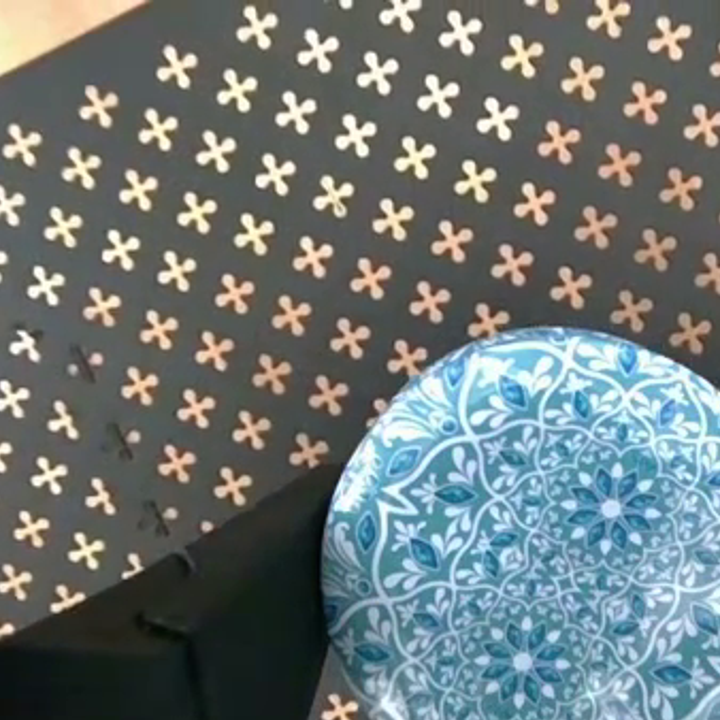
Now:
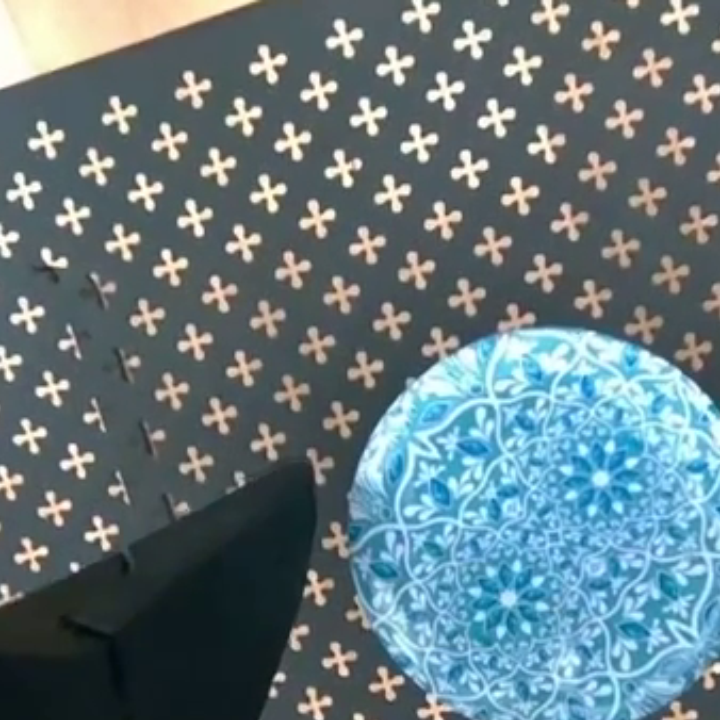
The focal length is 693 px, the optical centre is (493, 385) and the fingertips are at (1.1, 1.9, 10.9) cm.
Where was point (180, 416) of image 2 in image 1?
[208, 434]
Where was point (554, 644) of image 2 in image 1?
[583, 704]
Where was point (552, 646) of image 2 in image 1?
[581, 707]
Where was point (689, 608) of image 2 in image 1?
out of view
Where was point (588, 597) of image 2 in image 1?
[615, 645]
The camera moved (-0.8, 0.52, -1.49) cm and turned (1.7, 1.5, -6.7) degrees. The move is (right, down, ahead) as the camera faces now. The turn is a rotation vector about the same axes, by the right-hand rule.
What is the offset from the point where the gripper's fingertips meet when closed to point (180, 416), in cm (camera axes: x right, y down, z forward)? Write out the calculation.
Match in image 1: (208, 434)
Lens distortion: small
Corrected for the turn = (208, 434) rotated by (-1.7, -1.5, 6.7) degrees = (181, 420)
Parallax in y = 420 - 416 = 4 px, too small to triangulate
Estimated depth ~ 14.1 cm
Right of the camera = (x - centre x) * depth / focal length = (180 - 493) * 14.1 / 693 = -6.4 cm
Down from the camera = (y - centre y) * depth / focal length = (416 - 385) * 14.1 / 693 = 0.6 cm
From the fingertips = (right, down, depth) - fingertips = (-6.4, 0.6, 14.1) - (1.1, 1.9, 10.9) = (-7.5, -1.3, 3.2) cm
Would the fingertips close on that exact spot? no
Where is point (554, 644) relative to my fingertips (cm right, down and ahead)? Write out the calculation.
Match in image 1: (583, 704)
Lens distortion: small
Corrected for the turn = (583, 704) rotated by (-1.7, -1.5, 6.7) degrees = (526, 736)
Parallax in y = 736 - 644 = 92 px
Pixels from centre = 736 - 385 = 351 px
Depth = (focal length * move down - pixels from centre * move ahead) / parallax = (693 * 0.52 - 351 * (-1.49)) / 92 = (360.36 - (-522.99)) / 92 = 883.35 / 92 = 9.6 cm
Right of the camera = (x - centre x) * depth / focal length = (554 - 493) * 9.6 / 693 = 0.8 cm
Down from the camera = (y - centre y) * depth / focal length = (644 - 385) * 9.6 / 693 = 3.6 cm
From the fingertips = (right, down, depth) - fingertips = (0.8, 3.6, 9.6) - (1.1, 1.9, 10.9) = (-0.3, 1.7, -1.3) cm
Would the fingertips close on that exact spot? maybe
